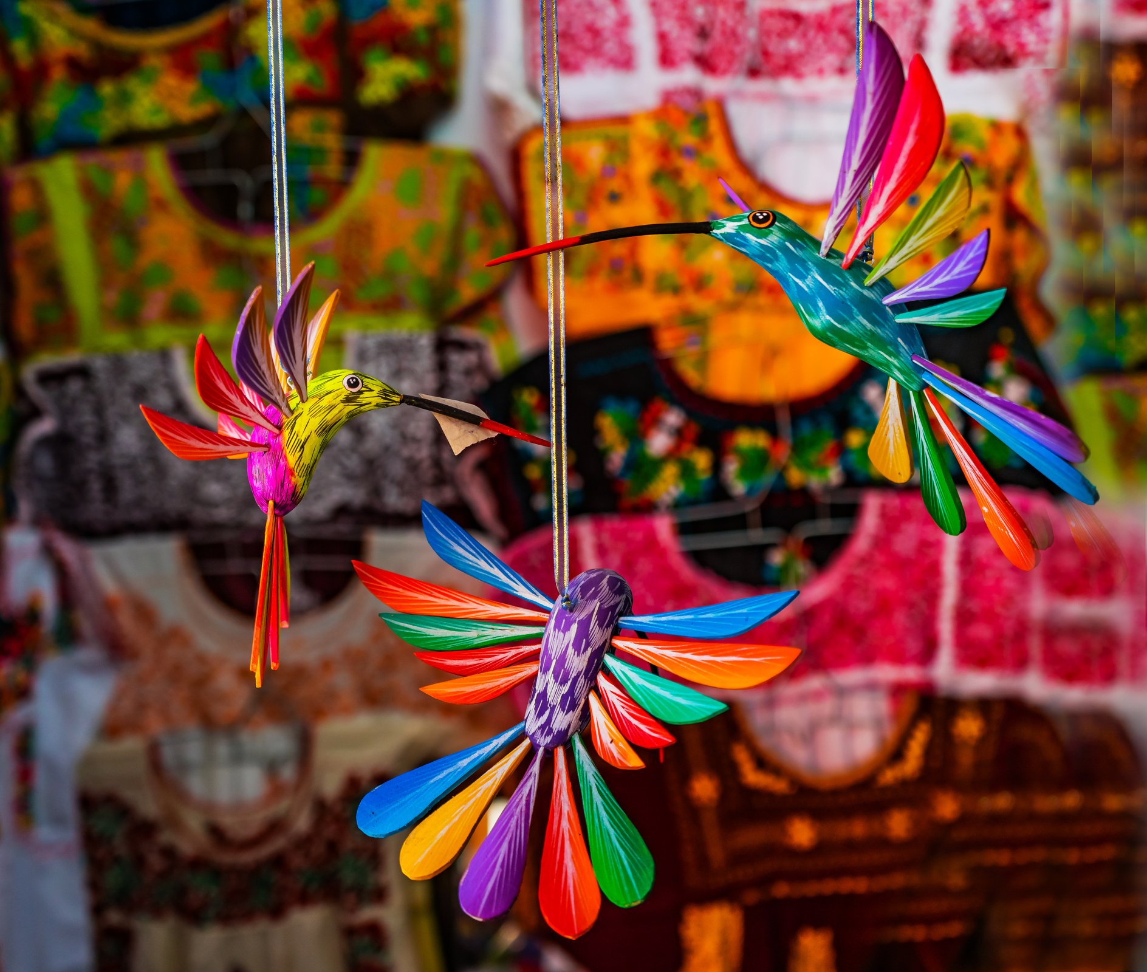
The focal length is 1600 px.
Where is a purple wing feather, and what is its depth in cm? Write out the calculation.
Location: (866, 127)
Edge pixels: (825, 254), (889, 38)
Size in the image = √((889 - 825)² + (254 - 38)²) = 225 px
Physical size ≈ 7.4 cm
Distance = focal length · physical size / size in the image = 1600 · 7.4 / 225 = 52.6 cm
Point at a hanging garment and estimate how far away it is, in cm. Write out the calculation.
Location: (723, 437)
Edge pixels: (498, 446), (1053, 396)
Size in the image = √((1053 - 498)² + (446 - 396)²) = 557 px
Physical size ≈ 42.6 cm
Distance = focal length · physical size / size in the image = 1600 · 42.6 / 557 = 122.4 cm
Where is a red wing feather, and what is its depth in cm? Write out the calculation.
Location: (438, 599)
Edge pixels: (358, 574), (544, 622)
Size in the image = √((544 - 358)² + (622 - 574)²) = 192 px
Physical size ≈ 7.3 cm
Distance = focal length · physical size / size in the image = 1600 · 7.3 / 192 = 60.8 cm
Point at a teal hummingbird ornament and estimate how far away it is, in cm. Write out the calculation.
Location: (890, 311)
Edge pixels: (867, 27), (1033, 564)
Size in the image = √((1033 - 867)² + (564 - 27)²) = 562 px
Physical size ≈ 19.7 cm
Distance = focal length · physical size / size in the image = 1600 · 19.7 / 562 = 56.1 cm
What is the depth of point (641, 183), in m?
1.190
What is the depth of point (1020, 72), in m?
1.181
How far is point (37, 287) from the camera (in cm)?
127.5
